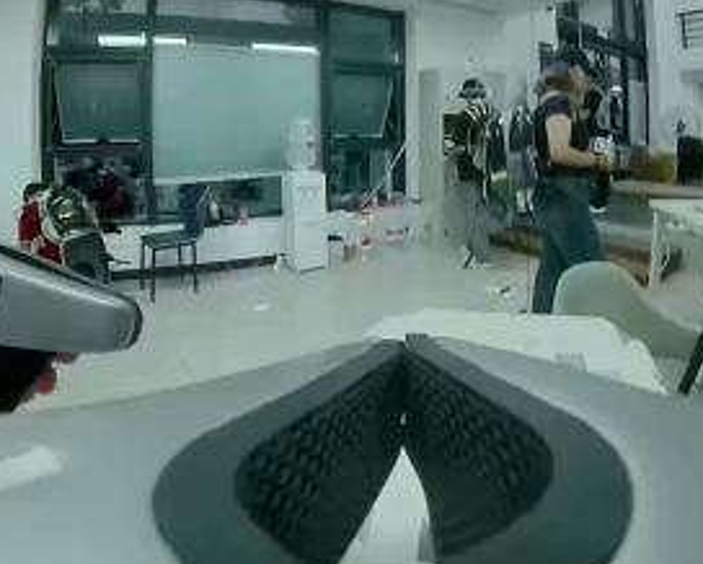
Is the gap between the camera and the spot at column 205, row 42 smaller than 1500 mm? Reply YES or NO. NO
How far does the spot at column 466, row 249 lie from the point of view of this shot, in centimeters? ~357.4 cm
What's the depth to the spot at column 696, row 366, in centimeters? ~90.7 cm
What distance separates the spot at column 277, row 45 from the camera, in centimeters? ~324.0 cm
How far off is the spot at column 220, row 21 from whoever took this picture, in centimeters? ~297.5 cm
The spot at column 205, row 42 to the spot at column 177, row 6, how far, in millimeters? ~420 mm
